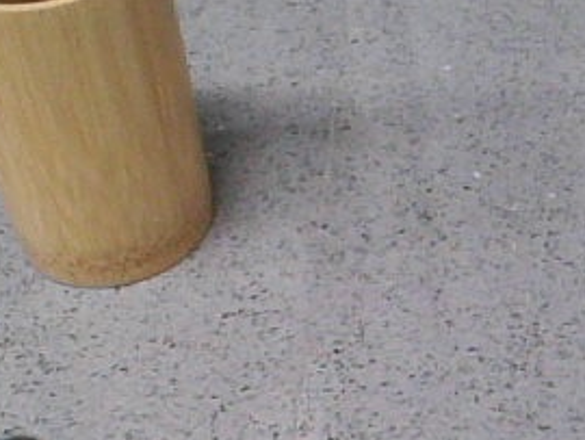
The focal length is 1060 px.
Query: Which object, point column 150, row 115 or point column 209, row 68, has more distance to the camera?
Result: point column 209, row 68
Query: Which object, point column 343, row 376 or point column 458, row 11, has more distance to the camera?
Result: point column 458, row 11
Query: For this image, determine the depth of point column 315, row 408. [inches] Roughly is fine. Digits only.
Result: 14
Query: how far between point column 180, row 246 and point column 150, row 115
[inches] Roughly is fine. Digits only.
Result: 3
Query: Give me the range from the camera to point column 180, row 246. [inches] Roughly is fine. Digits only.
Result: 16
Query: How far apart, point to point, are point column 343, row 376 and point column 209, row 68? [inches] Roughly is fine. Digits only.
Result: 7
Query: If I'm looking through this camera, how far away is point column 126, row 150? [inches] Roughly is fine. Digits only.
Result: 14
